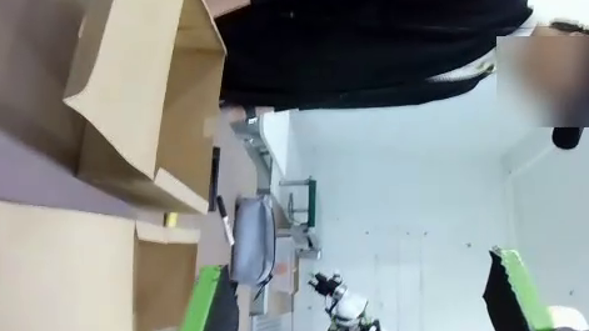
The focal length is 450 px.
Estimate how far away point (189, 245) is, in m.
0.518
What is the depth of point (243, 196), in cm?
109.2
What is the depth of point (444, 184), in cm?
415.2
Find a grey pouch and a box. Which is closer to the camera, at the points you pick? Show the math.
Grey pouch: pixel (254, 226), depth ≈ 107.3 cm
Box: pixel (145, 75), depth ≈ 34.2 cm
Depths: 34.2 < 107.3
Answer: box
